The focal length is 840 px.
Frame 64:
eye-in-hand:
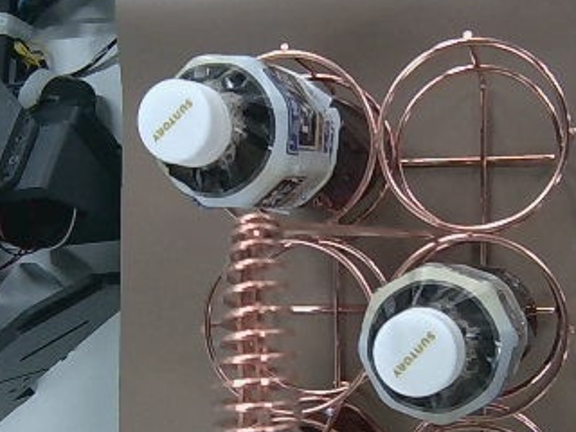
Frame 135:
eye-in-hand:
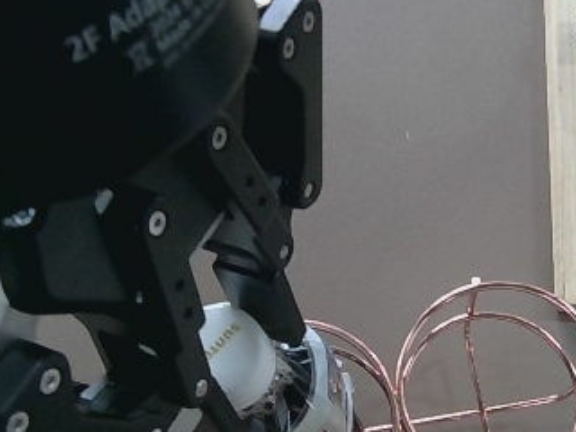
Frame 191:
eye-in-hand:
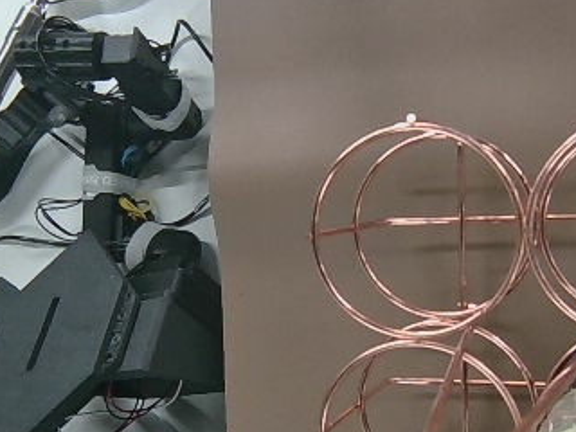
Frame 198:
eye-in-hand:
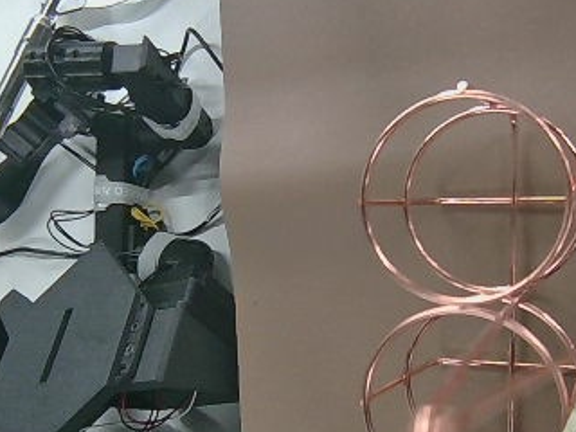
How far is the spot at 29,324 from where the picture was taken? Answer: It's about 0.552m away.
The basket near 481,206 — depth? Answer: 0.451m or so.
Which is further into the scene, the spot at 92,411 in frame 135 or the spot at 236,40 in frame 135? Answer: The spot at 92,411 in frame 135 is further.
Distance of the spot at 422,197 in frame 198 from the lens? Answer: I'd estimate 0.465m.
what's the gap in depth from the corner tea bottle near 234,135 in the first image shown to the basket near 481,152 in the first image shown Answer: Just about 0.167m.
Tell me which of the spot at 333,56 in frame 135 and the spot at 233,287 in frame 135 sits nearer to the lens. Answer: That's the spot at 233,287 in frame 135.
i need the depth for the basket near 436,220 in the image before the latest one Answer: That's 0.461m.
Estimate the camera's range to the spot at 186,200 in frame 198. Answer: Close to 0.636m.
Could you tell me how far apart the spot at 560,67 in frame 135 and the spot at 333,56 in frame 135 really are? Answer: About 0.146m, straight-line.
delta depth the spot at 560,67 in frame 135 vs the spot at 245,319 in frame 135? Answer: 0.266m more distance.
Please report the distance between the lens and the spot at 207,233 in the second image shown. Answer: 0.207m, roughly.
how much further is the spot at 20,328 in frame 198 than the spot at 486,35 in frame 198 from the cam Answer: 0.100m more distance.
